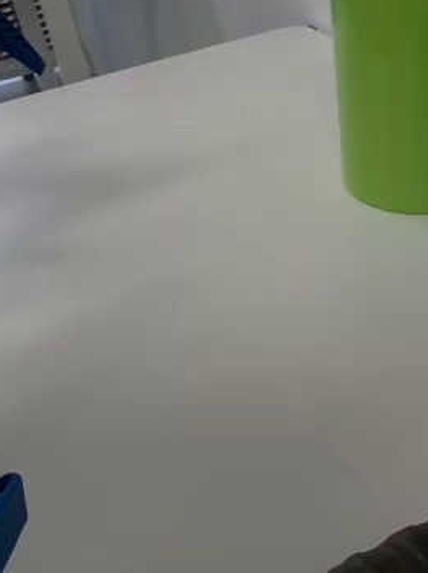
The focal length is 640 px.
farther target (point (159, 414), point (112, 41)) ... point (112, 41)
farther target (point (355, 377), point (55, 28)) ... point (55, 28)
farther target (point (409, 85), point (136, 565)) ... point (409, 85)
point (325, 268) range from camera (centimeters) ... 51.3
real distance point (136, 565) to point (55, 28) (centimeters) ... 166.4
